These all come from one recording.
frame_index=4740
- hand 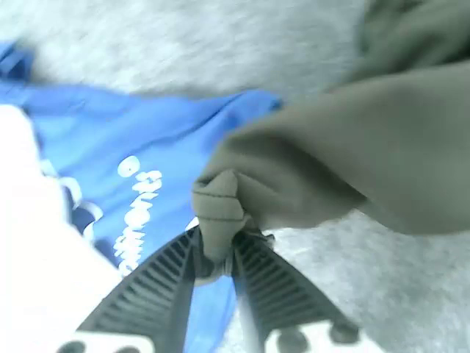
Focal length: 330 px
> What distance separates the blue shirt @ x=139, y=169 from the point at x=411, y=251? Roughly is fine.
Somewhere around 0.20 m.
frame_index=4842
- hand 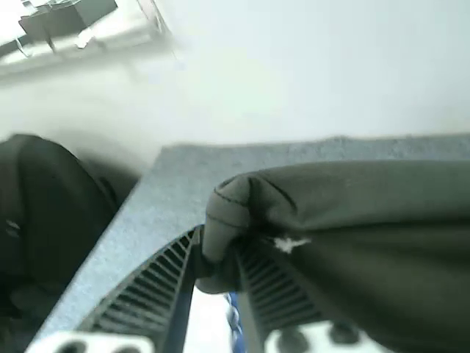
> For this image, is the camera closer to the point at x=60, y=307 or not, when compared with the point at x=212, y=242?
no
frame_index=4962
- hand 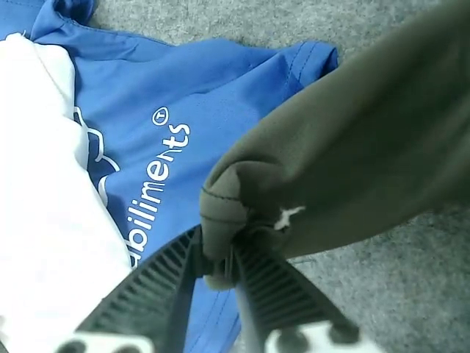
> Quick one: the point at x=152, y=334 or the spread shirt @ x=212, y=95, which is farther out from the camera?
The spread shirt @ x=212, y=95 lies farther out.
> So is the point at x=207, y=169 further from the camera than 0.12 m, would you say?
yes
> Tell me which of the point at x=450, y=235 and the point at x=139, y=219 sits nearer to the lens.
The point at x=450, y=235 is in front.
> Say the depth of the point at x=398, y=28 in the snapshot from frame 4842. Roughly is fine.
Estimated at 0.43 m.
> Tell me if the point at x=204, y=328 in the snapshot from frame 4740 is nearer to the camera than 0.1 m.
no
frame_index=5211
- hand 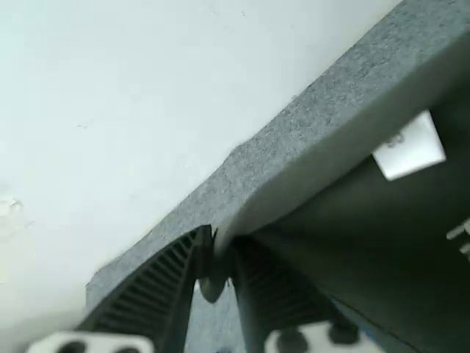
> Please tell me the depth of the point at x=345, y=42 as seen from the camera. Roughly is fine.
I'd estimate 0.41 m.
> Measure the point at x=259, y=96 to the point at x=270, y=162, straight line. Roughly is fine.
Roughly 0.09 m in a straight line.
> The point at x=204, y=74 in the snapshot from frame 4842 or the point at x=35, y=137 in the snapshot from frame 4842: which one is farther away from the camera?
Probably the point at x=35, y=137 in the snapshot from frame 4842.
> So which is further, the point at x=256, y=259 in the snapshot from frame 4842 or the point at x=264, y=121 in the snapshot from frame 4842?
It's the point at x=264, y=121 in the snapshot from frame 4842.
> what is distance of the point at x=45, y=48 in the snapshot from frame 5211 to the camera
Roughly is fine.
I'd estimate 0.32 m.
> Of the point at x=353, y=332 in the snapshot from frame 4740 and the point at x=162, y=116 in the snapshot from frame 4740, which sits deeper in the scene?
That's the point at x=162, y=116 in the snapshot from frame 4740.
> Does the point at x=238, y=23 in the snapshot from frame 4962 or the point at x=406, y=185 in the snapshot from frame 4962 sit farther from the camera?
The point at x=238, y=23 in the snapshot from frame 4962 is further away.
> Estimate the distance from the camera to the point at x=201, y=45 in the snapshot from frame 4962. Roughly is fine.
Close to 0.20 m.
